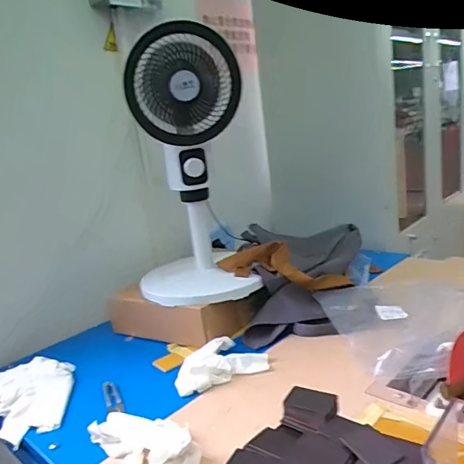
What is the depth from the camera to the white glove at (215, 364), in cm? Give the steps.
Edge pixels: (174, 386), (267, 354)
Real size parallel to the image plane ~ 16.7 cm
Apparent size = sqrt((267 - 174)**2 + (386 - 354)**2) = 98 px
Focal length ~ 460 px
Depth = focal length * real size / apparent size = 460 * 16.7 / 98 = 78.4 cm
